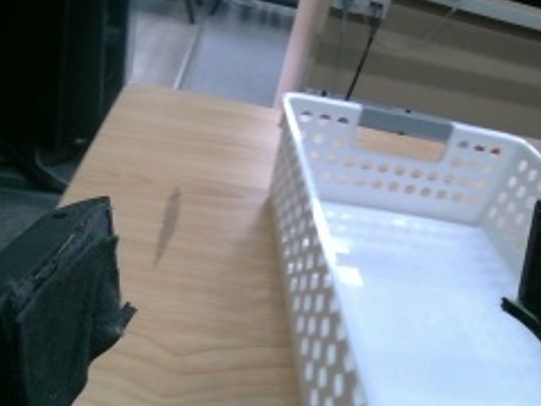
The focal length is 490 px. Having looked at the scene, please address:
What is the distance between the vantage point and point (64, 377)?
0.242 feet

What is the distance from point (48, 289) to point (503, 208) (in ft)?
1.33

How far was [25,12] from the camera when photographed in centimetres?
121.9

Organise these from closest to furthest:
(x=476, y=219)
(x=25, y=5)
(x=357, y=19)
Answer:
(x=476, y=219), (x=25, y=5), (x=357, y=19)

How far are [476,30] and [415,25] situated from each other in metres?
0.20

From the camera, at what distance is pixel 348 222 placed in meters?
0.39

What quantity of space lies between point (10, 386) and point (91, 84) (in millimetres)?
1471

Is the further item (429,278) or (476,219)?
(476,219)

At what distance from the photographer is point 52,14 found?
4.017 ft

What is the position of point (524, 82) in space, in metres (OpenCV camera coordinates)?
(0.869, -0.412, 1.678)

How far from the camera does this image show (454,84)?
66.42 inches

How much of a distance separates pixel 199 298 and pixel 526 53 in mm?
1690

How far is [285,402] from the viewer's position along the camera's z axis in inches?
9.54

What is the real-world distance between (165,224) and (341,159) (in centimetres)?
14.9

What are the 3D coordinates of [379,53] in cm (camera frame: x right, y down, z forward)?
(36.3, -49.6, 163.4)

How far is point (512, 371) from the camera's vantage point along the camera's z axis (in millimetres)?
293

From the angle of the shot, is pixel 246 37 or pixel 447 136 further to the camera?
pixel 246 37

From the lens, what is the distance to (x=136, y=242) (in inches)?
12.50

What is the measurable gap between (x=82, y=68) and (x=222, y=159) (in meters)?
1.10

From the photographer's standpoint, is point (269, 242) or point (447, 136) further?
point (447, 136)

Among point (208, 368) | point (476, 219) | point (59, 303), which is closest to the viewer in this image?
point (59, 303)

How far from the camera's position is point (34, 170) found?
134.7 centimetres

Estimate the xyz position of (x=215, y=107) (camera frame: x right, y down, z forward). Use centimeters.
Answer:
(-5.8, -10.1, 52.2)
